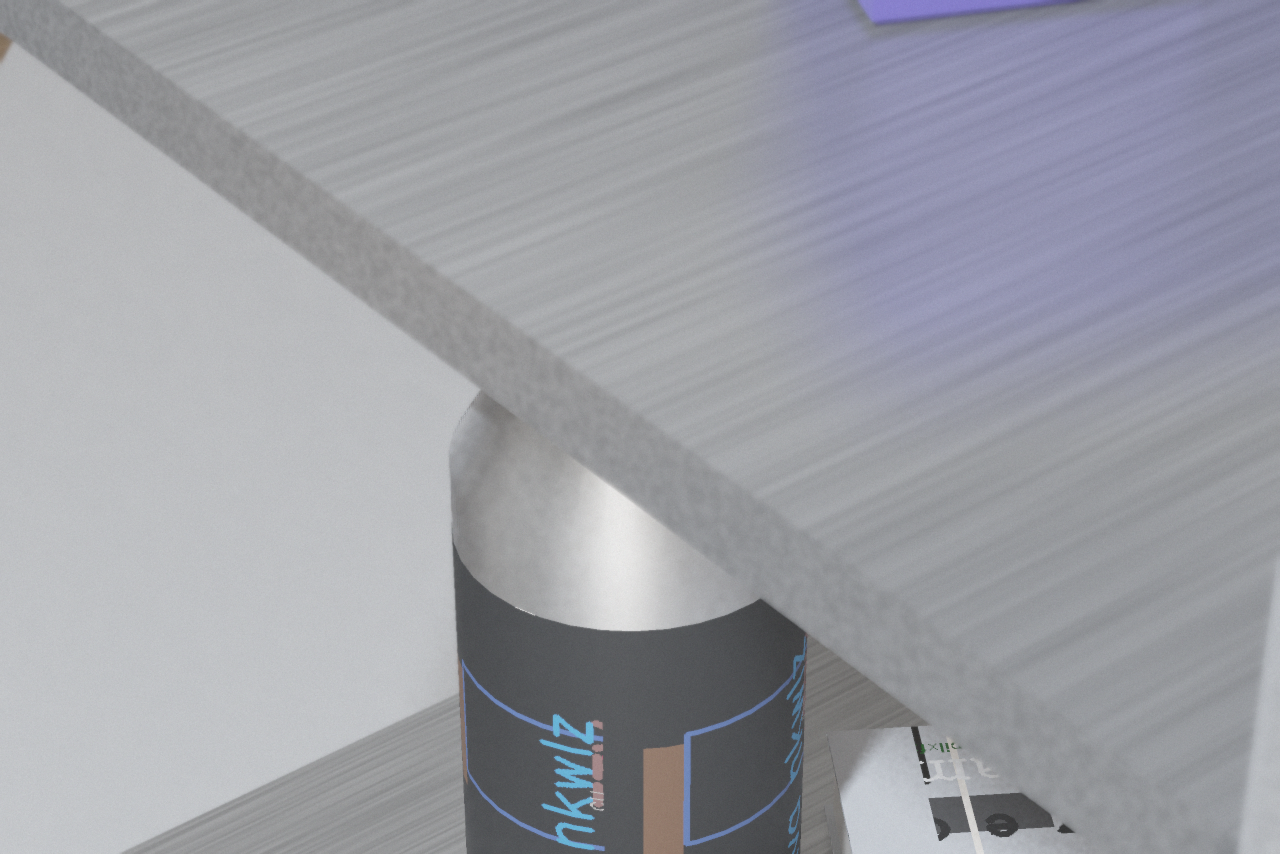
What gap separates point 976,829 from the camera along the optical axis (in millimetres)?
565

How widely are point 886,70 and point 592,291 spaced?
56 millimetres

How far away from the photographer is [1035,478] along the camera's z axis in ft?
0.923

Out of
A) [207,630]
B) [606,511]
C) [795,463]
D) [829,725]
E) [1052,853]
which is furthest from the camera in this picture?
[207,630]

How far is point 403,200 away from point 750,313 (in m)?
0.042

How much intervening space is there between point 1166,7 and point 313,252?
0.103 m

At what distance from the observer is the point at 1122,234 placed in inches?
12.48

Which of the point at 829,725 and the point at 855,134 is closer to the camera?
the point at 855,134

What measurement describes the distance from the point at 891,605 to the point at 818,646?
0.374m

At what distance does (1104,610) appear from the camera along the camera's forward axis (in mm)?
265

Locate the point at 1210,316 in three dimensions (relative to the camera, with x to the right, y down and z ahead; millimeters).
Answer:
(55, -11, 304)

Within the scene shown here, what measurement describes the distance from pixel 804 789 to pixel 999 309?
1.013 feet

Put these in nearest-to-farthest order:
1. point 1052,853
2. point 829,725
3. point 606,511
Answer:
point 606,511 → point 1052,853 → point 829,725

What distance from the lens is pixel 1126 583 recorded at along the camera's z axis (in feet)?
0.880

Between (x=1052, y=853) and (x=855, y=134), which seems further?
(x=1052, y=853)

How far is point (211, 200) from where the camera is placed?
128.2cm

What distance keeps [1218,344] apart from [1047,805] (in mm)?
60

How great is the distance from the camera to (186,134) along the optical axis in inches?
13.66

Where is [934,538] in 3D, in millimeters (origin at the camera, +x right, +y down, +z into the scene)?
(26, 10, 274)

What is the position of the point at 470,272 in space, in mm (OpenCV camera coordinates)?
(-17, -15, 311)

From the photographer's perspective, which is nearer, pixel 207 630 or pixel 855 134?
pixel 855 134

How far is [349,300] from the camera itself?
3.994ft

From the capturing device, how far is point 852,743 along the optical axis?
585mm
